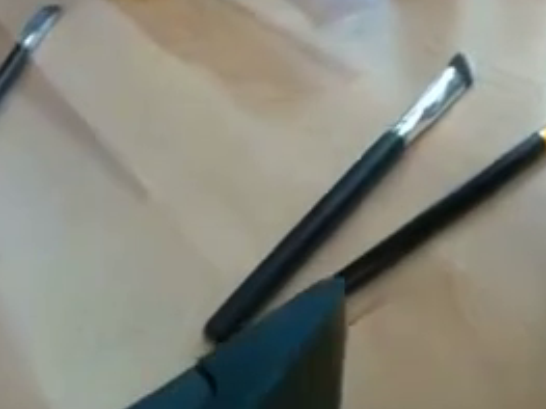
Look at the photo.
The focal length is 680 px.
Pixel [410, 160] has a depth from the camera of 19 cm.
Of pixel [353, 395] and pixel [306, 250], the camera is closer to pixel [353, 395].
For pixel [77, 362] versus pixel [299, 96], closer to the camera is pixel [77, 362].
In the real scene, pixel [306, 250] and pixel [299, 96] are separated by 8 cm, point to point.
